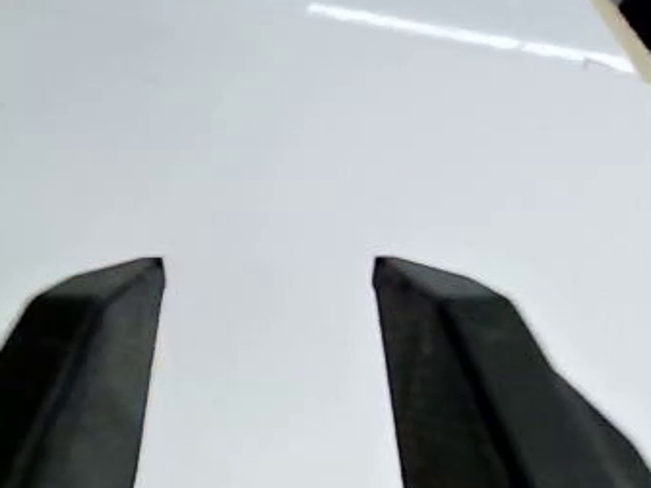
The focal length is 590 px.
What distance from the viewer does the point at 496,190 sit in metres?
0.260

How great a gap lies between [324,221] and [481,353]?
0.511 ft

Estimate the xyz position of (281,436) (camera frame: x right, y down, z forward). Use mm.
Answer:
(-12, 51, 155)

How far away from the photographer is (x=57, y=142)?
0.219 meters

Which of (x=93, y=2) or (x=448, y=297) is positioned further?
(x=93, y=2)

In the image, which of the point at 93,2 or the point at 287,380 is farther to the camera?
the point at 93,2

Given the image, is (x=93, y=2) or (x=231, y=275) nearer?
(x=231, y=275)

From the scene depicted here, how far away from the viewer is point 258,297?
0.616ft

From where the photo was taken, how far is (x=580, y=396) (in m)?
0.066

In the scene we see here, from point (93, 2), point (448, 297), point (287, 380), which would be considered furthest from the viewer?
point (93, 2)

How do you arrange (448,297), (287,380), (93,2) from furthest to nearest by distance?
(93,2), (287,380), (448,297)

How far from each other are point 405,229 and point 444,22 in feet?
0.701

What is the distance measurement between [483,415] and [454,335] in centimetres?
1.1

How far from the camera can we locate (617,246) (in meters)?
0.249

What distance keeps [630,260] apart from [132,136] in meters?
0.202

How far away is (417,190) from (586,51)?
221mm

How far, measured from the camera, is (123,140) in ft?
0.751

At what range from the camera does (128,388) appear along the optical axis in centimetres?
7.9

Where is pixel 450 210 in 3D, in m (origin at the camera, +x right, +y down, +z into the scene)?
(0.049, -0.013, 0.243)

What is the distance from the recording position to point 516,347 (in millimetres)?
69

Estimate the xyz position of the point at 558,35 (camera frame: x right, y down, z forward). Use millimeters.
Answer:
(150, -136, 409)

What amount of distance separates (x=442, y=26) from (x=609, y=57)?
10.8 centimetres

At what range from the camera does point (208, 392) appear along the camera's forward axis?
159 millimetres
